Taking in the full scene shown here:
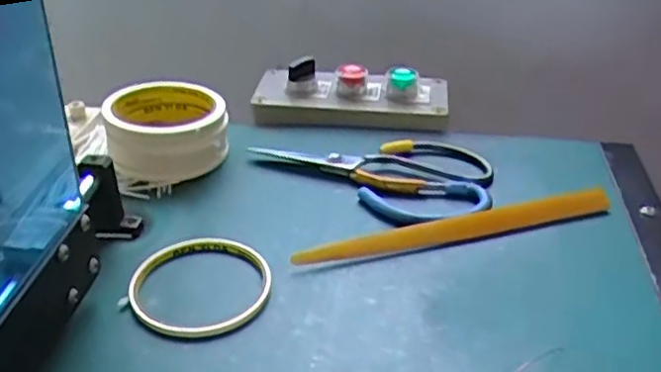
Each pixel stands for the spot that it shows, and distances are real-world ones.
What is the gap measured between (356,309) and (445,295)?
2.16 inches

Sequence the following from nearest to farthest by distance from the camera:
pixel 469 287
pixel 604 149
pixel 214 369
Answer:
pixel 214 369, pixel 469 287, pixel 604 149

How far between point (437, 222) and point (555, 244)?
83mm

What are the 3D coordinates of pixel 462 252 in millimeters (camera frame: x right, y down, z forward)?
(87, 44, 447)

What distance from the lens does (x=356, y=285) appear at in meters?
0.423

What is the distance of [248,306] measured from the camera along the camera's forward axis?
1.297 feet

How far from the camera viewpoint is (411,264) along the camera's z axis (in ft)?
1.435

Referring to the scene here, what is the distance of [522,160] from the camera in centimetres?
55.1

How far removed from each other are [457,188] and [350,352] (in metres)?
0.183

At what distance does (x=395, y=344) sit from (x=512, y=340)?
0.221 ft

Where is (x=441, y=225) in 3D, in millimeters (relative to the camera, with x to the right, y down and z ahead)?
(74, 26, 451)

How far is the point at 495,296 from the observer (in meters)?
0.411

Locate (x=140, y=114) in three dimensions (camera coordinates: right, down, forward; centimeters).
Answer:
(-15.7, -5.9, 55.9)

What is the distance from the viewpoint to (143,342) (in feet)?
1.255

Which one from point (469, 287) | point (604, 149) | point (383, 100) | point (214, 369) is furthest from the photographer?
point (383, 100)

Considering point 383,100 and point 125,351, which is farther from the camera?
point 383,100

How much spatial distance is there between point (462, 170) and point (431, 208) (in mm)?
56

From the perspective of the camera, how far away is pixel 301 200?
0.513 m

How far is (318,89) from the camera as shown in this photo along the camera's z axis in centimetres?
62.0

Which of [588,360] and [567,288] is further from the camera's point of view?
[567,288]

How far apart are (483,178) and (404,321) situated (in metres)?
0.169

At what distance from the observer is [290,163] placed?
1.750 feet

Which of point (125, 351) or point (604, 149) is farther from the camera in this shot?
point (604, 149)
